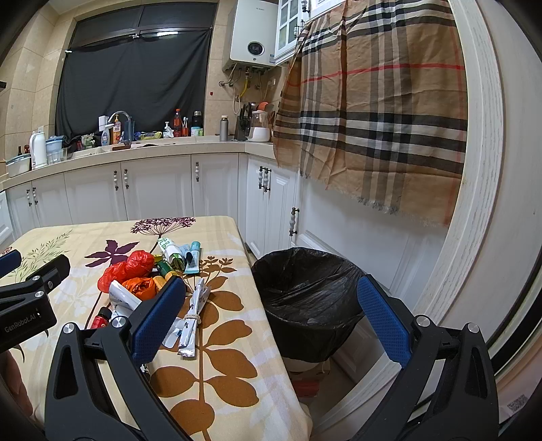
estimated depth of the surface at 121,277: 22.2 cm
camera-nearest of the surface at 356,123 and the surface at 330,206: The surface at 356,123
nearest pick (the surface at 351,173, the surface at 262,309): The surface at 262,309
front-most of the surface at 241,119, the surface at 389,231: The surface at 389,231
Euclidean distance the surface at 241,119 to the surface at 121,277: 151.7 cm
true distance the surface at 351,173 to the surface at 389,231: 16.5 cm
